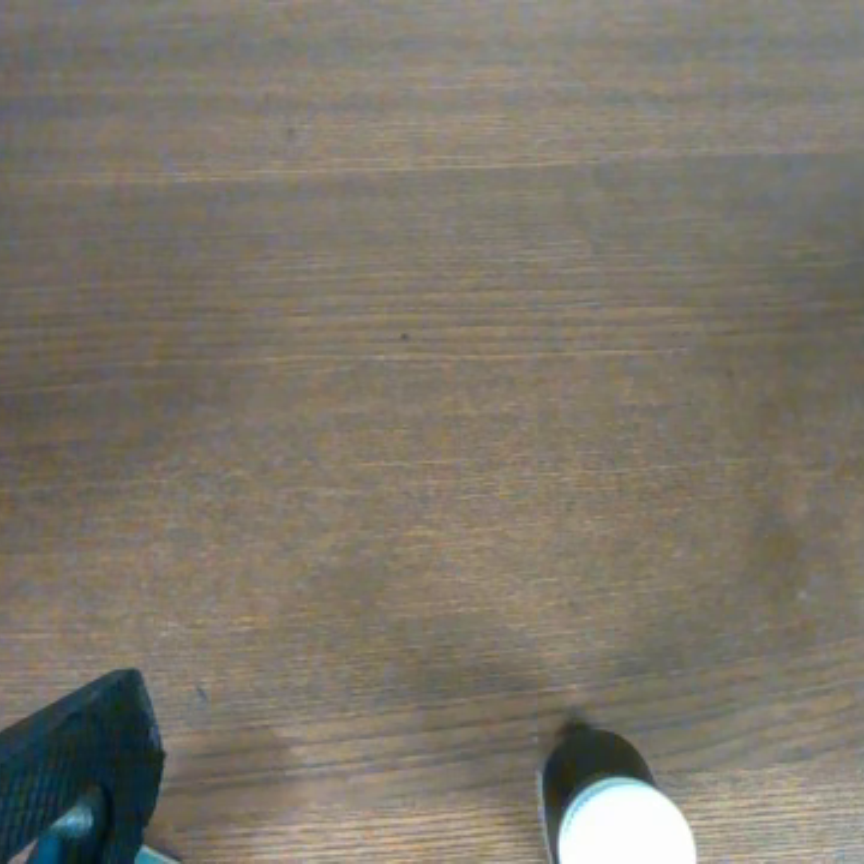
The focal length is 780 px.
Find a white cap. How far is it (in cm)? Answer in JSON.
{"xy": [625, 826], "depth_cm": 17.6}
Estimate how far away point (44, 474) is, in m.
0.319
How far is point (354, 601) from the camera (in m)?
0.303
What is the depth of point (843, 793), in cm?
28.1
